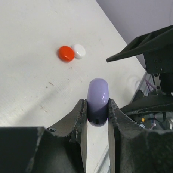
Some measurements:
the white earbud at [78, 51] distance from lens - 45.5 centimetres.
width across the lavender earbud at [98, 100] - 1.9 centimetres.
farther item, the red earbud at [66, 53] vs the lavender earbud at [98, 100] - The red earbud.
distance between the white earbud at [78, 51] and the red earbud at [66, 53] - 5.1 centimetres.
